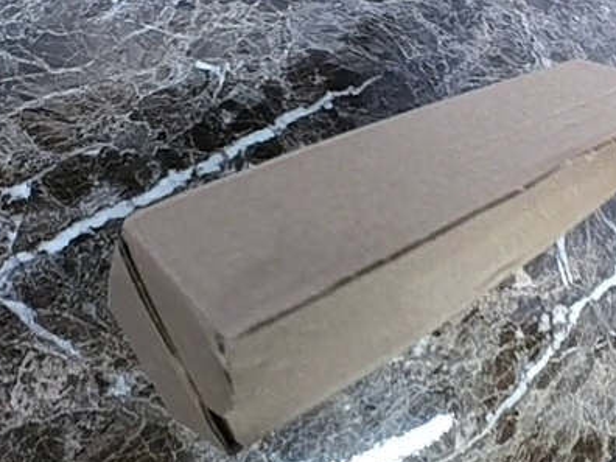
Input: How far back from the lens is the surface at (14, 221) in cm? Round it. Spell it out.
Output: eighteen centimetres
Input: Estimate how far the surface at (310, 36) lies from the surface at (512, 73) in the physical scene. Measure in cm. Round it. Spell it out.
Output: thirteen centimetres
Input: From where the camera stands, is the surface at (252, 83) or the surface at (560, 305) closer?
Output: the surface at (252, 83)
